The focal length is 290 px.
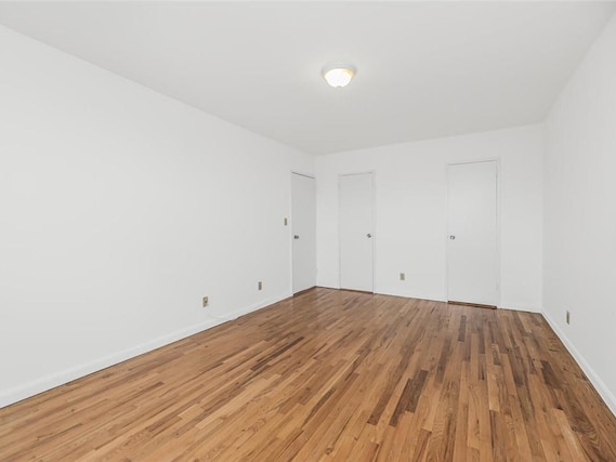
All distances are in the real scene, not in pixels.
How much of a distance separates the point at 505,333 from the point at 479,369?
1.05 metres

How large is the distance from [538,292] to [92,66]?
5.42 metres

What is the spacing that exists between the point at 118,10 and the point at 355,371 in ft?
9.67

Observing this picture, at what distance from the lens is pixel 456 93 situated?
290 centimetres

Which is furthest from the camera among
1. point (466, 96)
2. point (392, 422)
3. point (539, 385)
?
point (466, 96)

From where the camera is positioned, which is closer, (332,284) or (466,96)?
(466,96)

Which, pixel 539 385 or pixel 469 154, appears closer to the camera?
pixel 539 385

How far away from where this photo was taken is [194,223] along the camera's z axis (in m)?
3.16

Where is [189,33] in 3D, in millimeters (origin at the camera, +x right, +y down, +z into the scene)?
(-793, -1326, 1929)

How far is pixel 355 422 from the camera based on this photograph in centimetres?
175

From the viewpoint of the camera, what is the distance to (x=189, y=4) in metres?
1.69

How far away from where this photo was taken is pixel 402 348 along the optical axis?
2775 mm

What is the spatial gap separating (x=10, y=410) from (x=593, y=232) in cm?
417

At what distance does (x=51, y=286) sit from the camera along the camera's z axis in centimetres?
206

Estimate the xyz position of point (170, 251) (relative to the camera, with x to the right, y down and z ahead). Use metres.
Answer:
(-1.40, 0.21, 2.92)

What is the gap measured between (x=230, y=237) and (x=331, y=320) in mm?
1625

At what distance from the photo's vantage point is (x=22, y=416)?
1.77 meters

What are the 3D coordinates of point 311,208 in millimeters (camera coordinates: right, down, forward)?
(49, -413, 5313)

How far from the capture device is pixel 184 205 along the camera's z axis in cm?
306

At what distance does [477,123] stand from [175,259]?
4012 millimetres

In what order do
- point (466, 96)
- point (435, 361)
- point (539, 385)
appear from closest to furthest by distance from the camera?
point (539, 385) < point (435, 361) < point (466, 96)

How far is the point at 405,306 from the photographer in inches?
164

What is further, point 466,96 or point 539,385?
point 466,96
